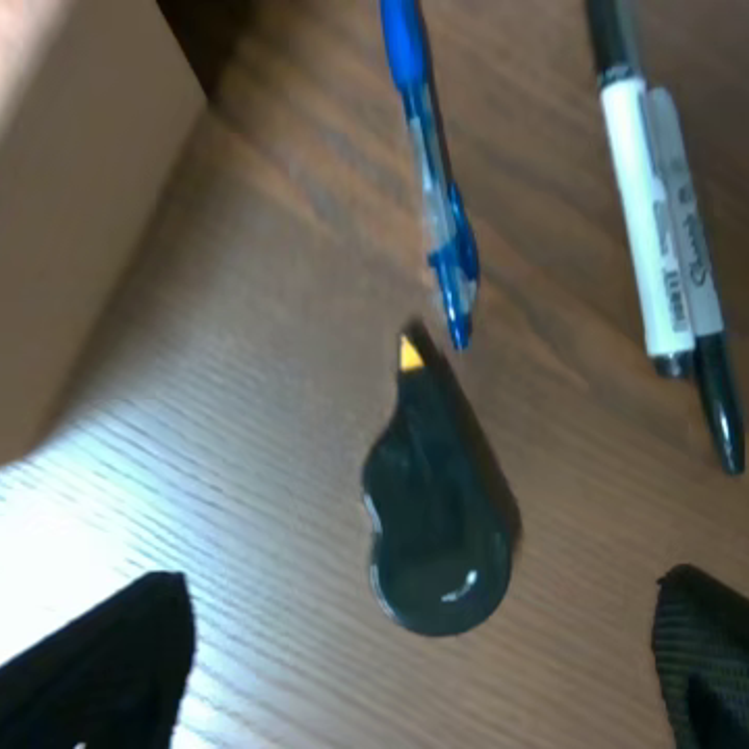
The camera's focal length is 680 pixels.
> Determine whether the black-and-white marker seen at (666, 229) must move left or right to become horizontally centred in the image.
left
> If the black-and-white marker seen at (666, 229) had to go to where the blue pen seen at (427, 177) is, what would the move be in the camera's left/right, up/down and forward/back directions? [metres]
0.079 m left, 0.019 m up, 0.006 m forward
